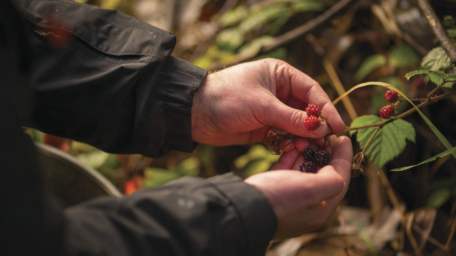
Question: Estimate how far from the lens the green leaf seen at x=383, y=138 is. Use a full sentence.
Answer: From where the picture was taken, the green leaf seen at x=383, y=138 is about 0.342 metres away.

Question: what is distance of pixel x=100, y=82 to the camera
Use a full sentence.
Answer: The estimated depth of pixel x=100, y=82 from the camera is 0.335 metres.

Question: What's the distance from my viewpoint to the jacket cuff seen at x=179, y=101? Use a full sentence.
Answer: The distance from the camera to the jacket cuff seen at x=179, y=101 is 0.354 metres.

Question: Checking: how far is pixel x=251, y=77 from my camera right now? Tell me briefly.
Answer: From the lens, pixel x=251, y=77 is about 0.377 metres away.

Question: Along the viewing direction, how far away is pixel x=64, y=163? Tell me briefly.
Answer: In camera coordinates, pixel x=64, y=163 has a depth of 0.476 metres.

